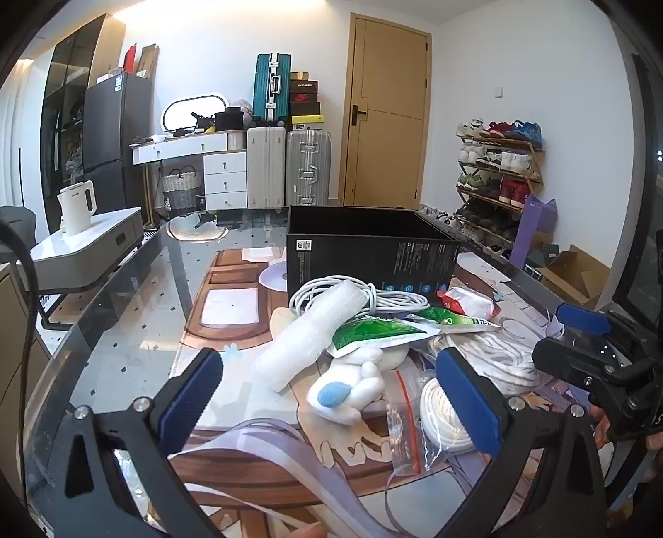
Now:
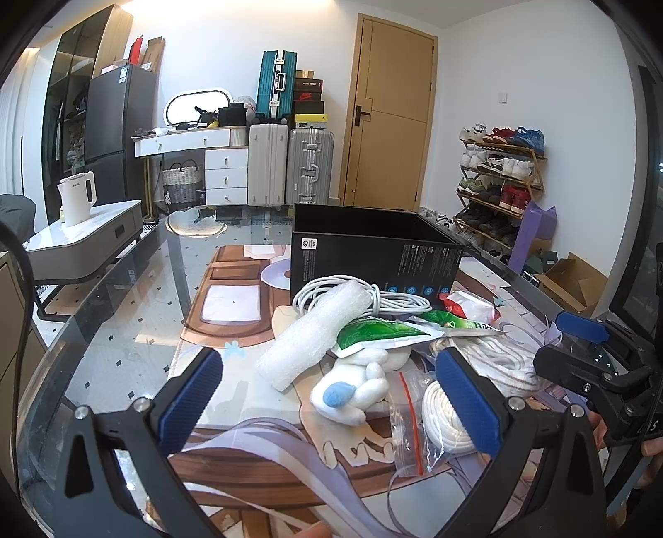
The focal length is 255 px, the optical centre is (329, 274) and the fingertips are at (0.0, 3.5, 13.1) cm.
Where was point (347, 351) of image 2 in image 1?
[342, 351]
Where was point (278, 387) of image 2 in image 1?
[275, 388]
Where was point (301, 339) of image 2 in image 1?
[296, 340]
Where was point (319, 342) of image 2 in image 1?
[314, 343]
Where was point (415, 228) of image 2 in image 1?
[411, 226]
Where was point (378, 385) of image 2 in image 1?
[373, 384]
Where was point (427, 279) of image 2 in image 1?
[424, 277]
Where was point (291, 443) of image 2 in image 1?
[288, 443]
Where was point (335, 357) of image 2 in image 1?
[331, 357]
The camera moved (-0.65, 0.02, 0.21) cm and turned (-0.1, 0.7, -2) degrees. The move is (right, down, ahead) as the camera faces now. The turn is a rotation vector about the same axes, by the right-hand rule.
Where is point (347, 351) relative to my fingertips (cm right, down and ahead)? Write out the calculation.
Same point in image 1: (342, 351)
Lens distortion: small
With the camera's turn undone = (342, 351) rotated by (0.1, -0.7, 2) degrees = (336, 351)
Parallax in x = 336 − 347 = -11 px
Pixels from centre = 336 − 329 = 7 px
Depth = (focal length × move right − pixels from centre × move ahead) / parallax = (255 × (-0.65) − 7 × 0.21) / (-11) = (-165.75 − 1.47) / (-11) = -167.22 / (-11) = 15.2 cm
Right of the camera ≈ 1.1 cm
Down from the camera ≈ 4.8 cm
From the fingertips = (right, down, depth) − fingertips = (1.1, 4.8, 15.2) − (0.0, 3.5, 13.1) = (1.1, 1.3, 2.1) cm
Would closing now pinch that exact spot? no
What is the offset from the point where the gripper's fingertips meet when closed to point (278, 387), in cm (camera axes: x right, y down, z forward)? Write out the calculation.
Same point in image 1: (275, 388)
Lens distortion: small
With the camera's turn undone = (275, 388) rotated by (0.1, -0.7, 2) degrees = (268, 386)
Parallax in x = 268 − 278 = -10 px
Pixels from centre = 268 − 329 = -61 px
Depth = (focal length × move right − pixels from centre × move ahead) / parallax = (255 × (-0.65) − (-61) × 0.21) / (-10) = (-165.75 − (-12.81)) / (-10) = -152.94 / (-10) = 15.3 cm
Right of the camera ≈ -3.3 cm
Down from the camera ≈ 7.4 cm
From the fingertips = (right, down, depth) − fingertips = (-3.3, 7.4, 15.3) − (0.0, 3.5, 13.1) = (-3.3, 3.9, 2.2) cm
Would closing now pinch that exact spot? no
